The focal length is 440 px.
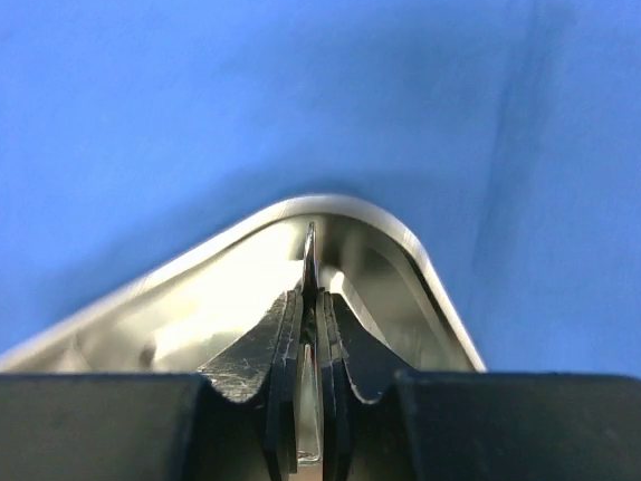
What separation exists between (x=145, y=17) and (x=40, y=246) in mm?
94

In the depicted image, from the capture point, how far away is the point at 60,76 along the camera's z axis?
0.14m

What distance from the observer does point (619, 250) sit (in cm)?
14.7

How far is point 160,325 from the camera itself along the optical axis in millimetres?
169

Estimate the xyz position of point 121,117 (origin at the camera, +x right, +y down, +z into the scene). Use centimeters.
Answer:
(-6.5, -4.0, 14.2)

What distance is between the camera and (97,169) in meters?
0.15

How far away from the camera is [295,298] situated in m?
0.13

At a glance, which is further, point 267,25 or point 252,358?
point 267,25

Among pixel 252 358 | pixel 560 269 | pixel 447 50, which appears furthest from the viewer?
pixel 560 269

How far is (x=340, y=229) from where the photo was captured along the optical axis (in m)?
0.15

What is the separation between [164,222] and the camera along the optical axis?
0.15 m

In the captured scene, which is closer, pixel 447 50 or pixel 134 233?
pixel 447 50

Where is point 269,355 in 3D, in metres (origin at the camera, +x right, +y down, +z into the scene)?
(-0.010, 0.023, 0.087)

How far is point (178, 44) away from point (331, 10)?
0.155 feet

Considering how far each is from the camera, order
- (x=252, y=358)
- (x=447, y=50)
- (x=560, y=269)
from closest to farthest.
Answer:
(x=252, y=358) < (x=447, y=50) < (x=560, y=269)

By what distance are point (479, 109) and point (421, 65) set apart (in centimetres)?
2.2

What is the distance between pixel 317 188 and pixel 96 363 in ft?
0.36

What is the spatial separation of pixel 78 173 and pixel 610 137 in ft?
0.57

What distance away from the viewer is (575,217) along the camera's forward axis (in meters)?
0.14

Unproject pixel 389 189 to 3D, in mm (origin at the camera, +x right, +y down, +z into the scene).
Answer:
(22, -17, 144)

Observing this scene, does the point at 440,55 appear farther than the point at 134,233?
No

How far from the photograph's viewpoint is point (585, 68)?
0.13 m
